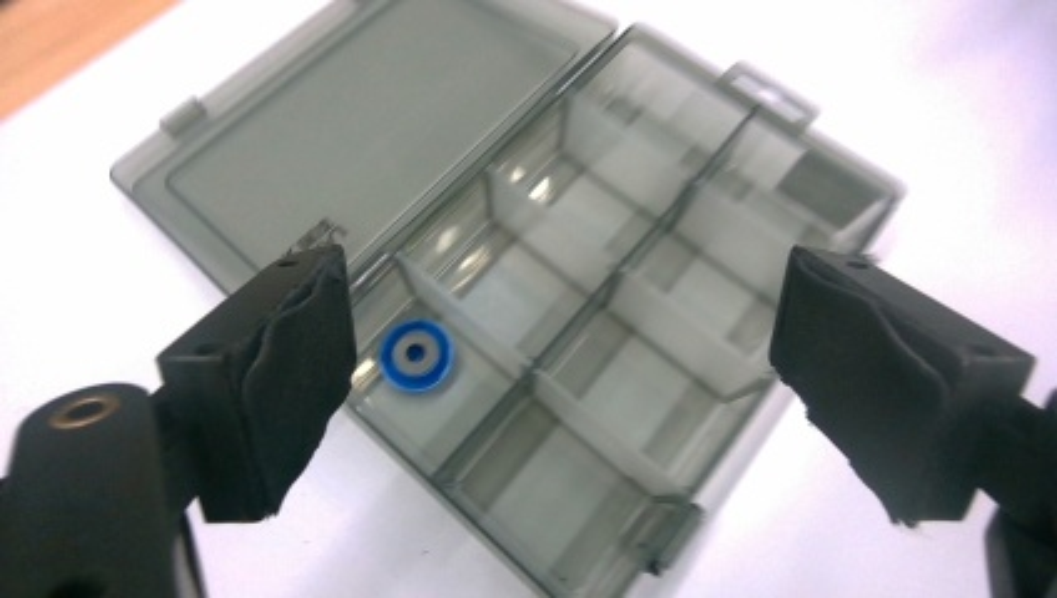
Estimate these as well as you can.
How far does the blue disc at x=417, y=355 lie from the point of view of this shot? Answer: 21.8 centimetres
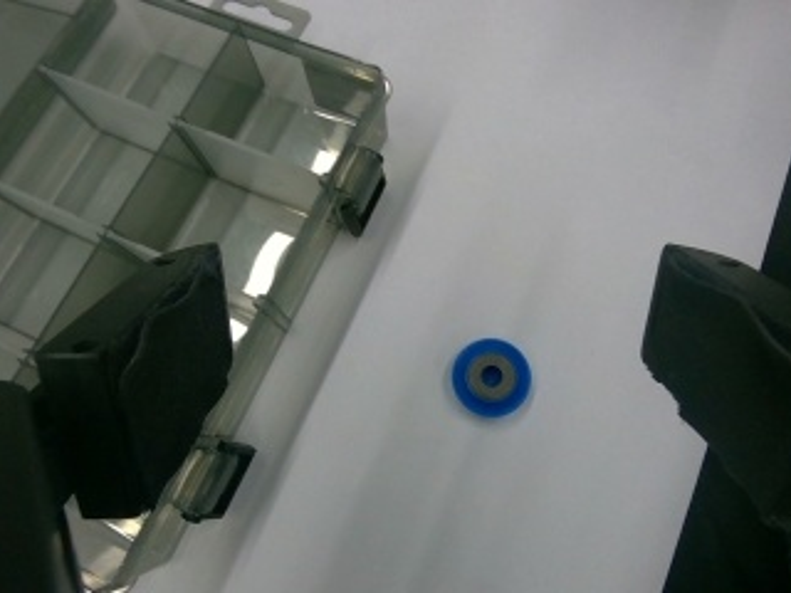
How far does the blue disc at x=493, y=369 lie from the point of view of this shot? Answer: 20.3 centimetres
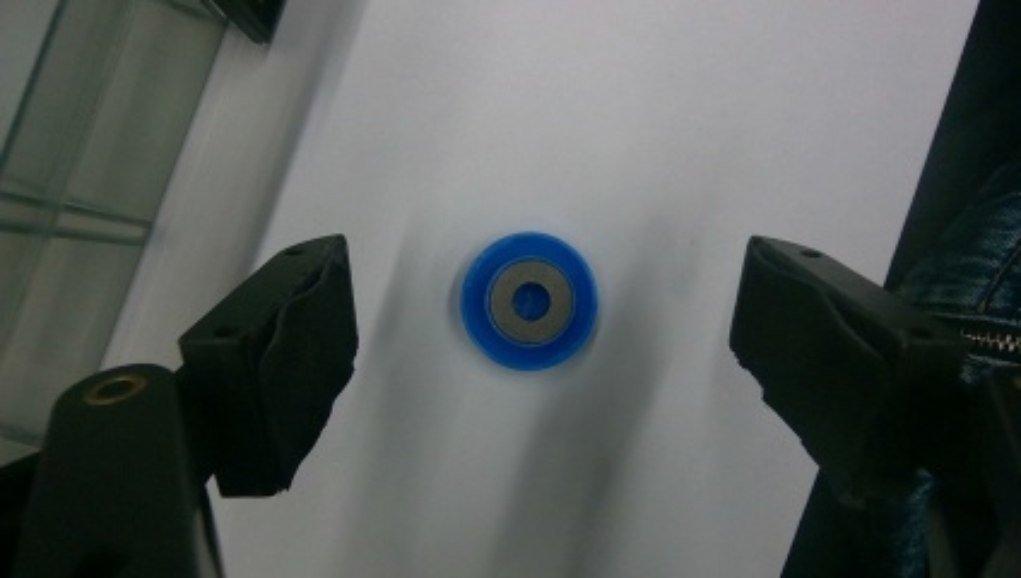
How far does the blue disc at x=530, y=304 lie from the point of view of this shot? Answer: 11.3 centimetres
